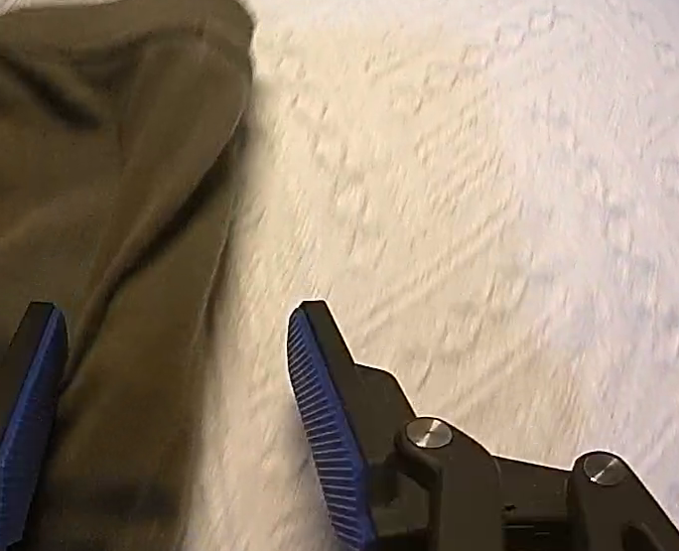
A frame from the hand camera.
Q: From where this photo was taken, how far away is the surface at (564, 31)?
A: ~7.8 inches
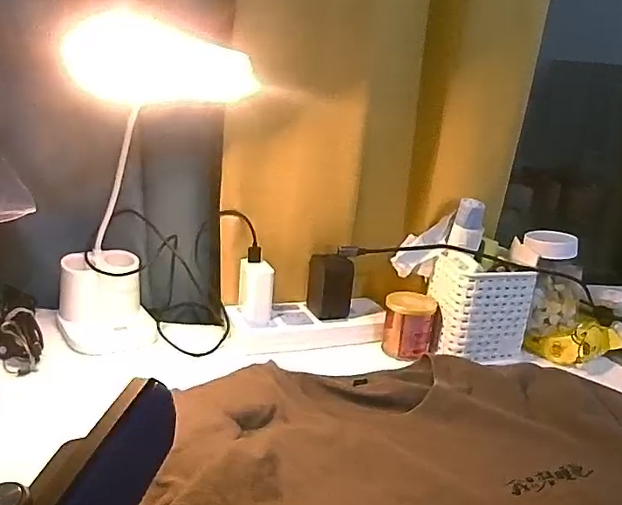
Q: From where this photo was taken, how far away is the surface at (427, 472)?
A: ~15.2 inches
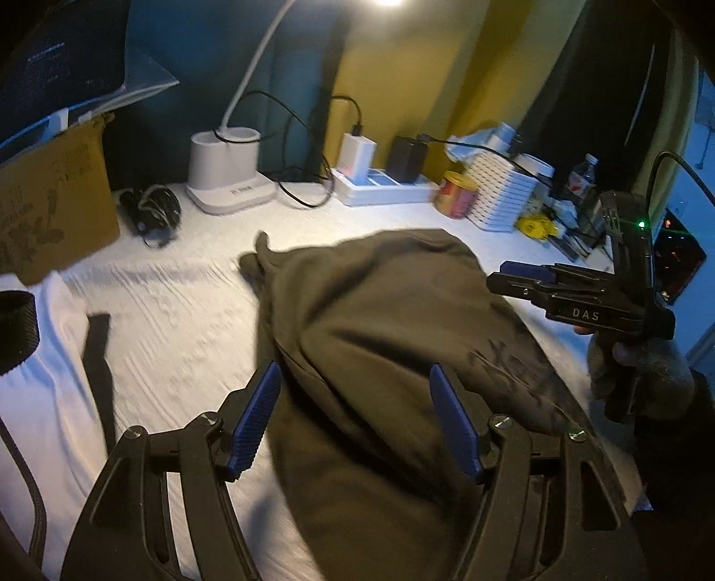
Q: From where this photo was taken, how far away is the surface at (241, 329)?
A: ~7.1 inches
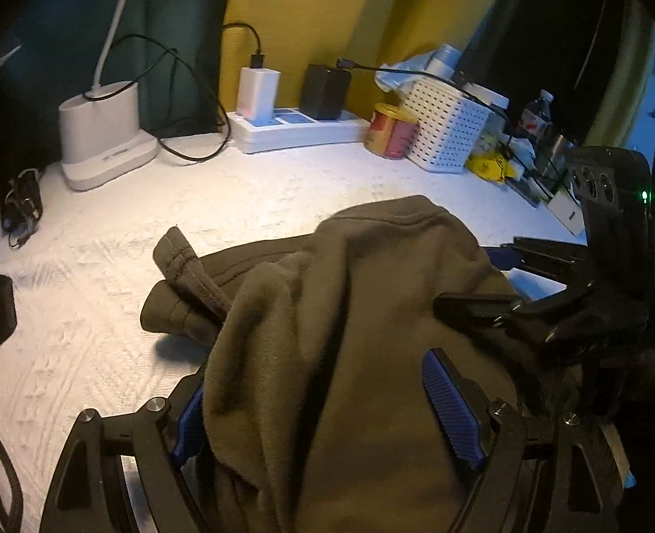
Q: From where this photo was taken, how far away is the surface at (207, 395)?
A: ~3.0 inches
